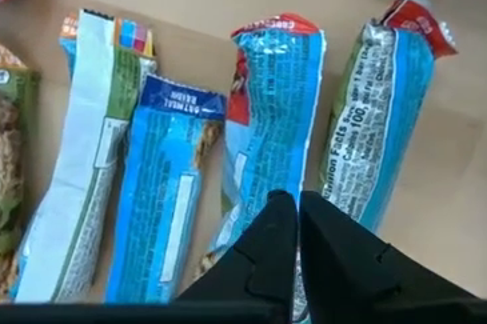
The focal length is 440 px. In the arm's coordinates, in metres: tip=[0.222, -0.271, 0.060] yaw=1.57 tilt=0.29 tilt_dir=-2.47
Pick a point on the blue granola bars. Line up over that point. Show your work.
Blue granola bars: pixel (272, 131)
Spot straight below the gripper: (317, 172)
Offset right in the picture ≈ -0.015 m
Offset up in the picture ≈ 0.015 m
Picture right, in the arm's axes = (cos(yaw), sin(yaw)) = (cos(1.57), sin(1.57)) = (0.001, 1.000)
Picture up, in the arm's axes = (-sin(yaw), cos(yaw)) = (-1.000, 0.001)
Move = offset right * picture right + offset up * picture up = -0.015 * (0.001, 1.000) + 0.015 * (-1.000, 0.001) = (-0.015, -0.015) m
New position = tip + move = (0.222, -0.271) + (-0.015, -0.015) = (0.207, -0.286) m
Length of the move = sqrt((-0.015)^2 + (-0.015)^2) = 0.021 m
Lined up before moving (within 0.02 m)? 0.021 >= 0.02, so no
